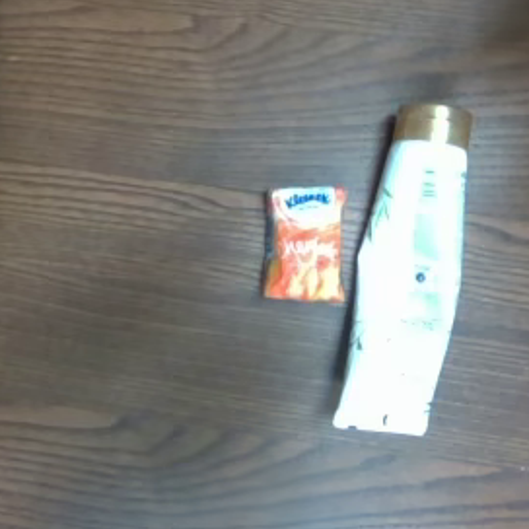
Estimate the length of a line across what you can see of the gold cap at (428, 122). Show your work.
Physical span ≈ 4.6 cm
Opposite edges: (398, 118), (469, 129)
Span in pixels = √((469 - 398)² + (129 - 118)²) = 72 px
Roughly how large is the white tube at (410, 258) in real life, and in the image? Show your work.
Physical span ≈ 20.8 cm
Opposite edges: (384, 430), (434, 105)
Span in pixels = √((434 - 384)² + (430 - 105)²) = 329 px
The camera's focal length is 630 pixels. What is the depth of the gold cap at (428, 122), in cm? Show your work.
Distance from the camera = focal length · physical span / span in pixels = 630 · 4.6 / 72 = 40.2 cm
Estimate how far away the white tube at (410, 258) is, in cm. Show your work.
Distance from the camera = focal length · physical span / span in pixels = 630 · 20.8 / 329 = 39.8 cm
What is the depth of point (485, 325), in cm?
42.3
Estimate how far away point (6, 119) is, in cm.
45.7
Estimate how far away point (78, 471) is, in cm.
42.3
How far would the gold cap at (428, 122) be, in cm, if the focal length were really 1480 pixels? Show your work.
Distance from the camera = focal length · physical span / span in pixels = 1480 · 4.6 / 72 = 94.6 cm
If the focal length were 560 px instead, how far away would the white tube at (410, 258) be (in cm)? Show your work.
Distance from the camera = focal length · physical span / span in pixels = 560 · 20.8 / 329 = 35.4 cm
